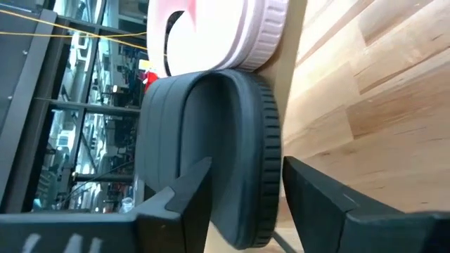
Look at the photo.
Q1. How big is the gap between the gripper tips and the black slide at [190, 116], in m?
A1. 0.048m

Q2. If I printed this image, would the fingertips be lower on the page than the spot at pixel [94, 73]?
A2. yes

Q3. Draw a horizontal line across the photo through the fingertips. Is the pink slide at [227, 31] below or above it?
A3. above

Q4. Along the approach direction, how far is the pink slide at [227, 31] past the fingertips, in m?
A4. 0.038m

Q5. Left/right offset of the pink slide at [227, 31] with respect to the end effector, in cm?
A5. left: 1.2cm

